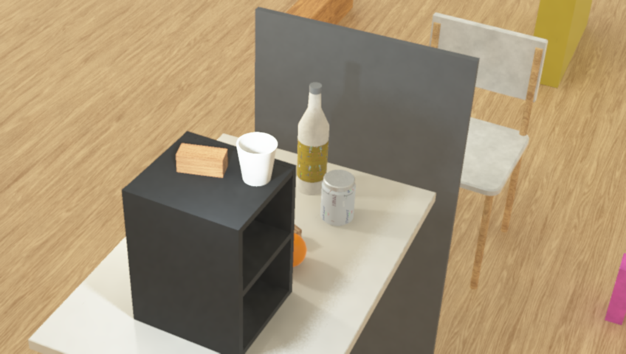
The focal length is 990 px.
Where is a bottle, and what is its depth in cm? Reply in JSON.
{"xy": [312, 145], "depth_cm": 242.2}
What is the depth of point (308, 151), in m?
2.43
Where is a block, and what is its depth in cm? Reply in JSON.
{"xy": [201, 160], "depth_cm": 195.4}
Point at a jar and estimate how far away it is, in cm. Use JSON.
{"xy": [337, 198], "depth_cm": 235.8}
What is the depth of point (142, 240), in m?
1.98
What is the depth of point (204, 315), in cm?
201.3
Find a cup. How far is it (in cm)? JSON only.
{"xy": [256, 157], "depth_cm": 189.9}
